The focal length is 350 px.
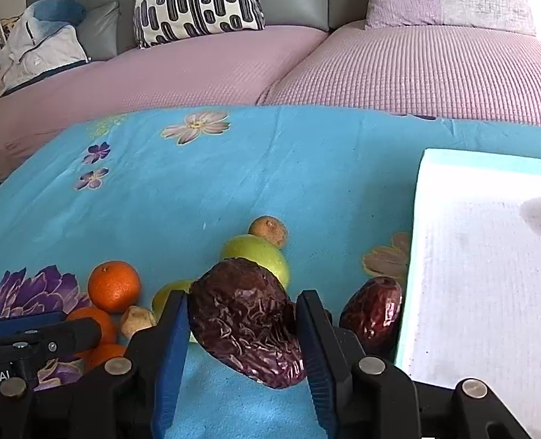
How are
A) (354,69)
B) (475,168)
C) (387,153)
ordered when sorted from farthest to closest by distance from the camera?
(354,69)
(387,153)
(475,168)

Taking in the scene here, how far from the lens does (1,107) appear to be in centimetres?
93.0

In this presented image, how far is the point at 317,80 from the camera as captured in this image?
0.473m

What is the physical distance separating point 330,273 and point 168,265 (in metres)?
0.117

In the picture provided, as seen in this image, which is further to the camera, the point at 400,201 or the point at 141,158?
the point at 141,158

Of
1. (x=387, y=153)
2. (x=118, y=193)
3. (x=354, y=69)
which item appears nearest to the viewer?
(x=387, y=153)

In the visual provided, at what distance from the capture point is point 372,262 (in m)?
0.222

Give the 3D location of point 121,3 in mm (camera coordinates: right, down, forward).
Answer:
(-554, -825, 1070)

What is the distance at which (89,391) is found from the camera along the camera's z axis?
0.065m

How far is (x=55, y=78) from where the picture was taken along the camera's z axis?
3.239 ft

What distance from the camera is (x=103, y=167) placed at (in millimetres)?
381

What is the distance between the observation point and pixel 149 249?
267 millimetres

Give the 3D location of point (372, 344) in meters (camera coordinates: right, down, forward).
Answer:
(0.049, 0.059, 0.156)

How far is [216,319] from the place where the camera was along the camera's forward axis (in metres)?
0.122

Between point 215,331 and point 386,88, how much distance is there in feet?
1.309

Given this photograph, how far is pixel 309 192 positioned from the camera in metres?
0.284

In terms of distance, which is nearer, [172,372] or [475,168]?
[172,372]

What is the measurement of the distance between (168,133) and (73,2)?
3.926ft

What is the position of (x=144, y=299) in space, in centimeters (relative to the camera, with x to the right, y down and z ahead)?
(-8.6, 5.6, 22.9)

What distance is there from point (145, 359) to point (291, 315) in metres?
0.064

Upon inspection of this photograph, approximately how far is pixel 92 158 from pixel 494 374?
46.0 centimetres

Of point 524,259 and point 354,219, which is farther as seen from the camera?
point 354,219

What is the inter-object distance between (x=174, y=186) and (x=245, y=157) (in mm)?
74
